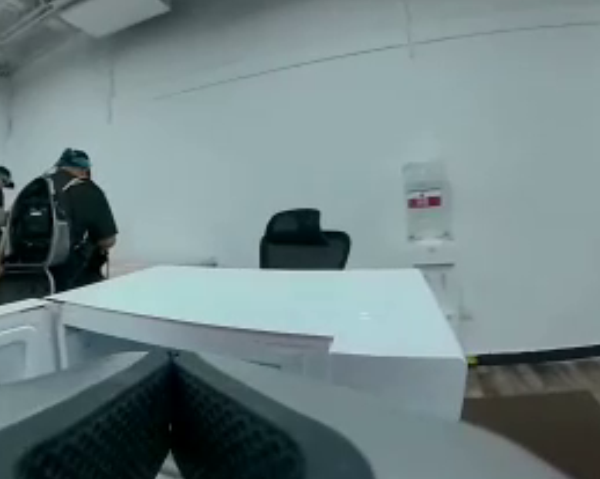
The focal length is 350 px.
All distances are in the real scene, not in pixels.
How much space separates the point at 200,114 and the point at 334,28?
48.86 inches

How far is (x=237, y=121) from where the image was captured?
2596 mm

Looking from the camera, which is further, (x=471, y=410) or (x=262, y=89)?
(x=262, y=89)

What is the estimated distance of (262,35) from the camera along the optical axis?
98.15 inches

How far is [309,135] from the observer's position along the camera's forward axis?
2503 mm

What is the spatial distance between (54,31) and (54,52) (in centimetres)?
27.6

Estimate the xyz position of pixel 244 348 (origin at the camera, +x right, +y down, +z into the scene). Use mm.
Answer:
(-46, 98, 313)

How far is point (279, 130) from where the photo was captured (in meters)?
2.542

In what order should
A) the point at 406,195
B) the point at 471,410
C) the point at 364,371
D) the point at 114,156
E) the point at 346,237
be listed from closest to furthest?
1. the point at 364,371
2. the point at 471,410
3. the point at 346,237
4. the point at 406,195
5. the point at 114,156

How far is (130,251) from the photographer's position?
288.7cm

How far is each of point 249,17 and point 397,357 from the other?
2943 mm

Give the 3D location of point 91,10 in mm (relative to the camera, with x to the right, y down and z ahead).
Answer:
(-1594, -1889, 2130)

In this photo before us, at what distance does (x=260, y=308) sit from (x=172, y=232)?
2.611m

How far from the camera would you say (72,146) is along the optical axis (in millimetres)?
2943

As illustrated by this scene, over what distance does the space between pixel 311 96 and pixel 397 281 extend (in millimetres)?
2261

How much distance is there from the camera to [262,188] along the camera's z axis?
2604 mm

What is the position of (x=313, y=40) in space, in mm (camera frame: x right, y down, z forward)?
(174, -1457, 2428)

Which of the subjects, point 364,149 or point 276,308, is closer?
point 276,308

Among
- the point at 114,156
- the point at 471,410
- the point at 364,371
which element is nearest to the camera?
the point at 364,371

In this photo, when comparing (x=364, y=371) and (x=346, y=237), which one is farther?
(x=346, y=237)

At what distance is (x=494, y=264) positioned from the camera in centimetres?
234.9

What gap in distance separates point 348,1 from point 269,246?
193.0 centimetres

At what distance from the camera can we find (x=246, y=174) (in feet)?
8.591
